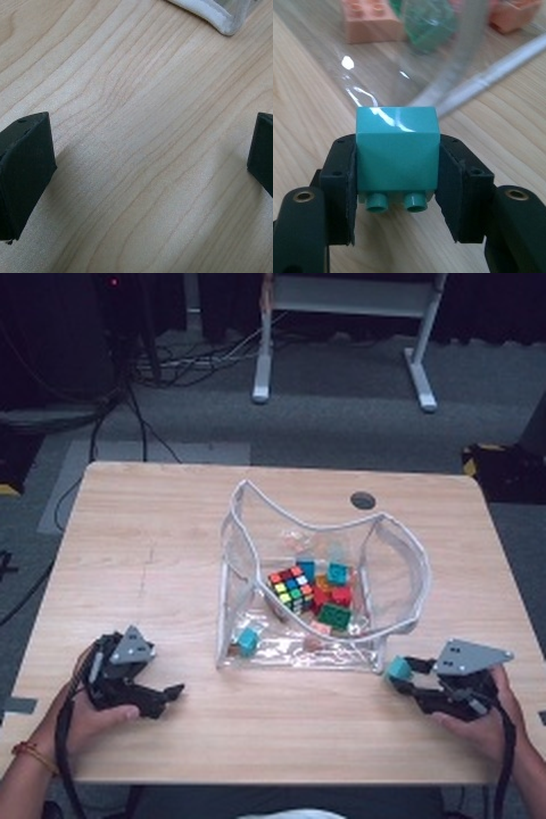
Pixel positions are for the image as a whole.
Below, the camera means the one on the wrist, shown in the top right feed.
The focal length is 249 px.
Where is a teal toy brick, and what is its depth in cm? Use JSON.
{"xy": [397, 152], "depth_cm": 8.6}
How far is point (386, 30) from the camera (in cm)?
18.5
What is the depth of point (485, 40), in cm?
20.6
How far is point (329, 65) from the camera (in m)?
0.175
